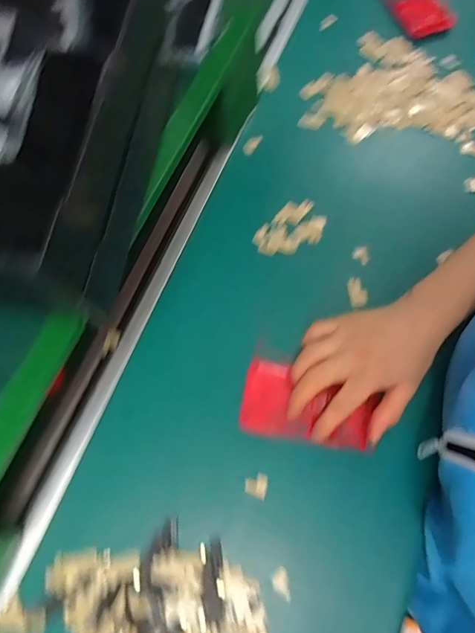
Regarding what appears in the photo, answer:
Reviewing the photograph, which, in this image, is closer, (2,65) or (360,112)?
(2,65)

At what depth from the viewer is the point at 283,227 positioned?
0.444 metres

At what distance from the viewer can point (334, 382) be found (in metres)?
0.345

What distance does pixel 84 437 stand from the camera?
1.407ft

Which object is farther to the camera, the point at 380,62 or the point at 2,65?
the point at 380,62

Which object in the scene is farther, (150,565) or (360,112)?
(360,112)

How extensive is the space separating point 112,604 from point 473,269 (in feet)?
1.322

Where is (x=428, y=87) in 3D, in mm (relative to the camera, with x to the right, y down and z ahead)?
(236, -282, 475)

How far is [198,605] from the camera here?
1.167 ft

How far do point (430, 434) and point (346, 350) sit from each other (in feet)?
0.333

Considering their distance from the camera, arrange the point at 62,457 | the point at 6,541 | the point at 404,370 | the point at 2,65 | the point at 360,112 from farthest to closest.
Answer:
1. the point at 360,112
2. the point at 62,457
3. the point at 6,541
4. the point at 404,370
5. the point at 2,65

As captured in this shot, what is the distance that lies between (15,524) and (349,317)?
32.9 centimetres

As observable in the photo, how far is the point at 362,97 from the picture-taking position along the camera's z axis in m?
0.480

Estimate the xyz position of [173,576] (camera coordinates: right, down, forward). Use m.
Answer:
(-0.049, 0.208, 0.363)

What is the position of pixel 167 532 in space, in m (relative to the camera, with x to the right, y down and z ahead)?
(-0.056, 0.179, 0.375)

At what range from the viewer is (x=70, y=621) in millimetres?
361

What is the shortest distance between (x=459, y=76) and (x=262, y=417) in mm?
474

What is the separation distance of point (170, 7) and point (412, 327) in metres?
0.383

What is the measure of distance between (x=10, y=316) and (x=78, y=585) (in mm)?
224

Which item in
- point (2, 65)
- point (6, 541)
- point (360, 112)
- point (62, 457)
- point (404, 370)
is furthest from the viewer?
point (360, 112)

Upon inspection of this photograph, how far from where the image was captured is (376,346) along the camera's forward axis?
1.125 ft

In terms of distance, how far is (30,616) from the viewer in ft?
1.206

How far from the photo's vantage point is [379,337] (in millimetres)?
345
